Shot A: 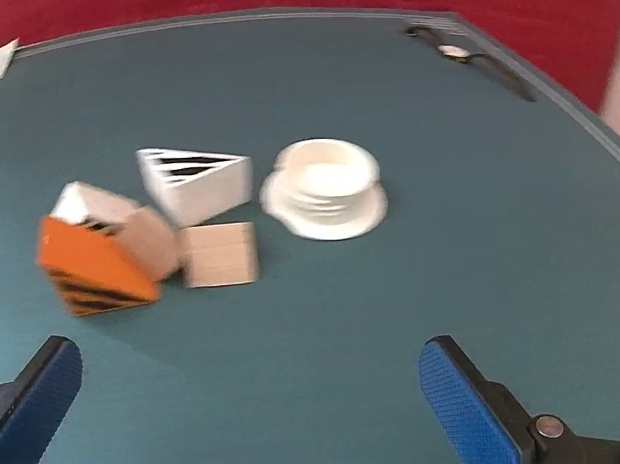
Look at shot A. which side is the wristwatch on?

Right

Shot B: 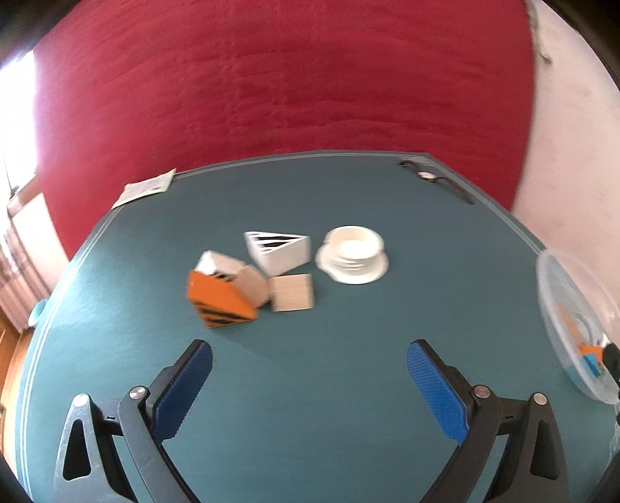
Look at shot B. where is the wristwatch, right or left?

Right

